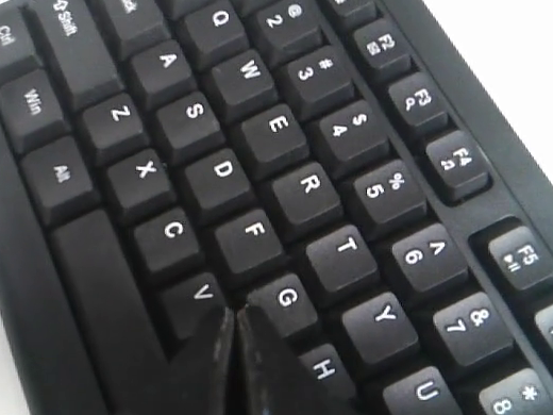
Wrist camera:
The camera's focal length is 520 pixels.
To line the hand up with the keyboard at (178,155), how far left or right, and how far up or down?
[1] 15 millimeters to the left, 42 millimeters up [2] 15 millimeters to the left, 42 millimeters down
[1]
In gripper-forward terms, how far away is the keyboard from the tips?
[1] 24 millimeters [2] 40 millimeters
[2]
